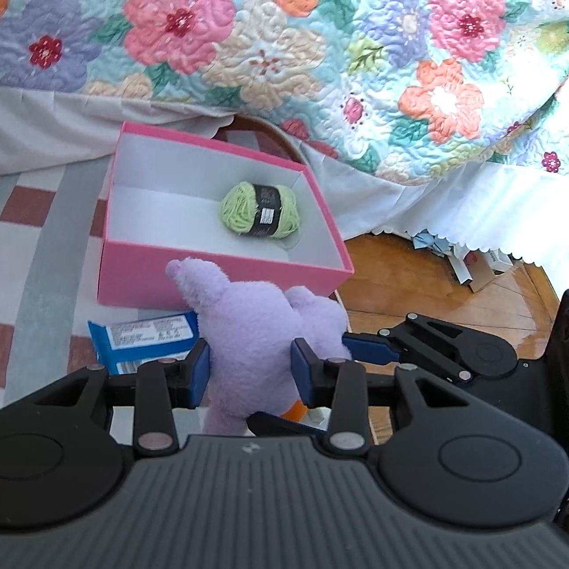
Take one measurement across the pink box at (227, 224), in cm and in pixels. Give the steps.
Actual size ≈ 31.6 cm
Endpoints: (106, 212), (341, 237)
Apparent size = √((341 - 106)² + (237 - 212)²) = 236 px
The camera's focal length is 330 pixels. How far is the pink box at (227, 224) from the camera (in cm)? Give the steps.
Distance = focal length · actual size / apparent size = 330 · 31.6 / 236 = 44.2 cm
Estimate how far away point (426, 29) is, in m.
0.350
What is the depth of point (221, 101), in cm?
44.5
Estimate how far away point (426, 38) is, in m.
0.363
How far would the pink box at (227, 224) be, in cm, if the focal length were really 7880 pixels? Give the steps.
Distance = focal length · actual size / apparent size = 7880 · 31.6 / 236 = 1055.1 cm
